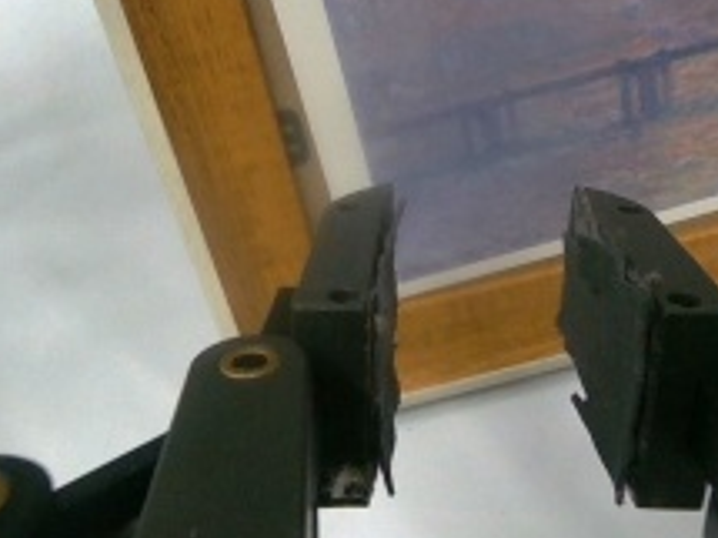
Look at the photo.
Measured from the camera, the point at (x=61, y=295) is 0.25 m away.
Measured from the camera, the closer of the point at (x=128, y=172) and the point at (x=612, y=416) is the point at (x=612, y=416).
By my estimate, the point at (x=45, y=245) is 0.27 m from the camera.
The camera sees the point at (x=335, y=382) at a depth of 0.08 m.
Seen from the camera, the point at (x=61, y=118) lies at a depth of 0.31 m.
The real-world distance between the point at (x=45, y=245) and the point at (x=128, y=172) is approximately 0.04 m.
Seen from the camera, the point at (x=101, y=131) lies at a depth of 0.30 m.
